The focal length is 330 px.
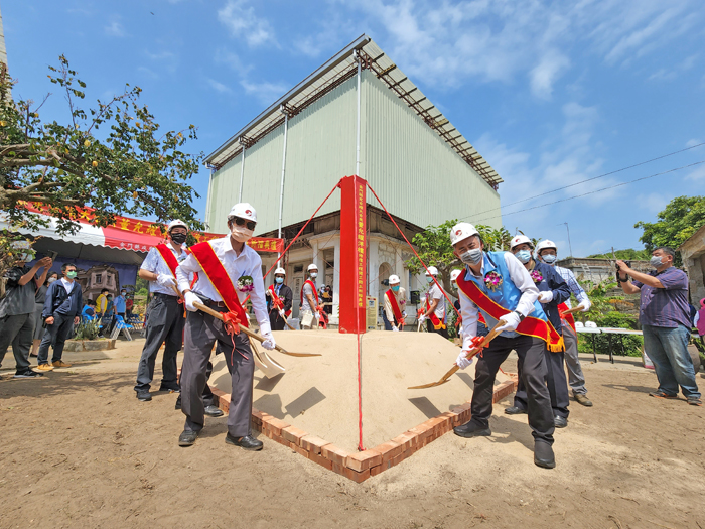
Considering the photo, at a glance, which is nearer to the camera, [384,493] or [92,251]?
[384,493]

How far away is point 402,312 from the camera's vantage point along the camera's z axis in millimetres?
8234

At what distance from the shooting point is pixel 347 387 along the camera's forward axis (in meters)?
2.90

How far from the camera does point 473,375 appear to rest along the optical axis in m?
4.23

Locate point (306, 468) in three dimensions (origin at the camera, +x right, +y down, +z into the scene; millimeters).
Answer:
(-311, 1379, 2242)

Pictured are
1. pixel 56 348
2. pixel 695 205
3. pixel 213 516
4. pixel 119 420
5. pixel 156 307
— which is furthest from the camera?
pixel 695 205

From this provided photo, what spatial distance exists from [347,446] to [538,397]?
1475 mm

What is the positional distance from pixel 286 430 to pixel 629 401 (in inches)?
168

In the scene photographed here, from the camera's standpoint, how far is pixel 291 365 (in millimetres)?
3584

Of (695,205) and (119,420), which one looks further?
(695,205)

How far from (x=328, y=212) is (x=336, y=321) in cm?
436

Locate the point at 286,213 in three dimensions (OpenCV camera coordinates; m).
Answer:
(-2.97, -2.31, 14.91)

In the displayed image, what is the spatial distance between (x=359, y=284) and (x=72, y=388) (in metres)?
3.94

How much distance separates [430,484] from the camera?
2.09m

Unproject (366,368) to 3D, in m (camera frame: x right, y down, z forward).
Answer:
(0.13, 0.99, 3.16)

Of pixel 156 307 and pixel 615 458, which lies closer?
pixel 615 458

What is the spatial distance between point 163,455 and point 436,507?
1.91 meters

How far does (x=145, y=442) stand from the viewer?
261 cm

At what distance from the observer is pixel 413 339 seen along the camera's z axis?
4195 mm

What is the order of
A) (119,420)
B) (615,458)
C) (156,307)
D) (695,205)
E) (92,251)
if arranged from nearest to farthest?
(615,458), (119,420), (156,307), (92,251), (695,205)

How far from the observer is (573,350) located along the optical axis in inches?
155

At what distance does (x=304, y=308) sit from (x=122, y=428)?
5176 mm

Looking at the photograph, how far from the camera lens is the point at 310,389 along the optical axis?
308 centimetres
